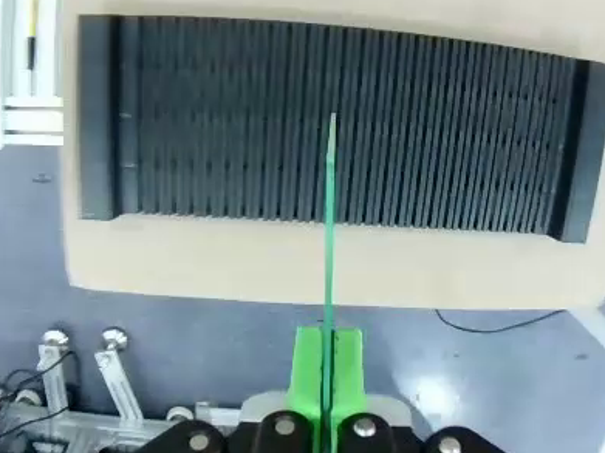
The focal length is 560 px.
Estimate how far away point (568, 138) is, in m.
0.495
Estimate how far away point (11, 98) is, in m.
0.598
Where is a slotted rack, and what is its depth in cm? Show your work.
Location: (348, 127)
Edges: (338, 223), (348, 28)
Apparent size = √((348 - 338)² + (223 - 28)²) = 195 px
Real size ≈ 17.6 cm
Depth = focal length · real size / apparent size = 560 · 17.6 / 195 = 50.5 cm
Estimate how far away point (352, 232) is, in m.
0.536
